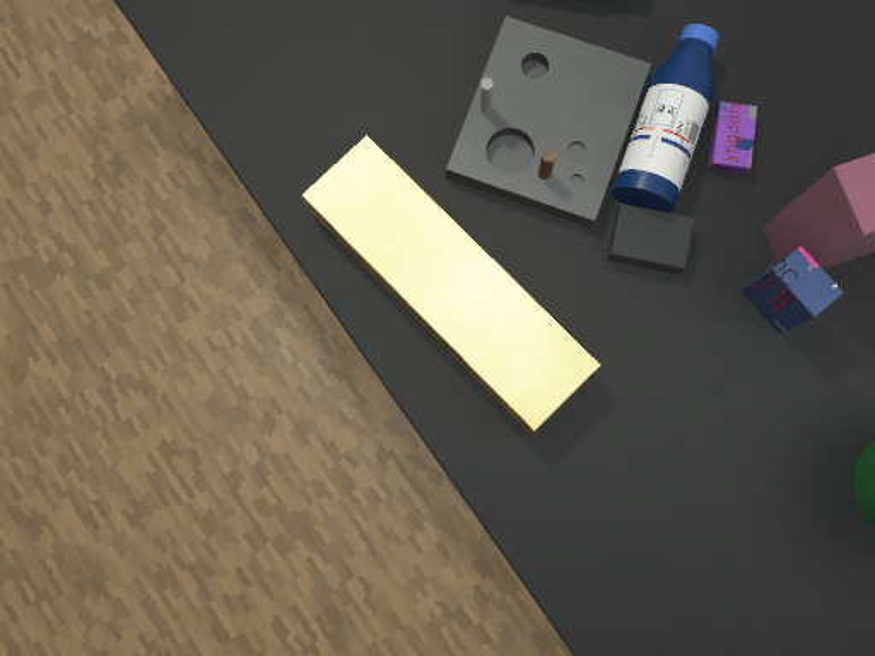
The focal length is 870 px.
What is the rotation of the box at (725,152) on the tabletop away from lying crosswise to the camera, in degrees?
~81 deg.
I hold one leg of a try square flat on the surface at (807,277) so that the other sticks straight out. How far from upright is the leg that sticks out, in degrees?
~0 deg.
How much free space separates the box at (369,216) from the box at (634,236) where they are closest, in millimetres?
~74 mm.
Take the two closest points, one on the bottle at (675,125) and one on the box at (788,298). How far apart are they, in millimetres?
~83 mm.
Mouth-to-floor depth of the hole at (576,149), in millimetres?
~4 mm.
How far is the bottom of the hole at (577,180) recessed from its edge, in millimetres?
~4 mm.
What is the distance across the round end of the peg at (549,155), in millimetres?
~11 mm.
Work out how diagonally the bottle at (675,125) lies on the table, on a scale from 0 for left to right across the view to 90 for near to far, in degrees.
~69 deg.
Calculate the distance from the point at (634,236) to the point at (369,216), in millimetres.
~212 mm.
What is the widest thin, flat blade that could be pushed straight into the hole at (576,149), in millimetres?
~15 mm.
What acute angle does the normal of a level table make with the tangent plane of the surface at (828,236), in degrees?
~0 deg.
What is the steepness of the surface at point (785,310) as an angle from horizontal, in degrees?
~90 deg.
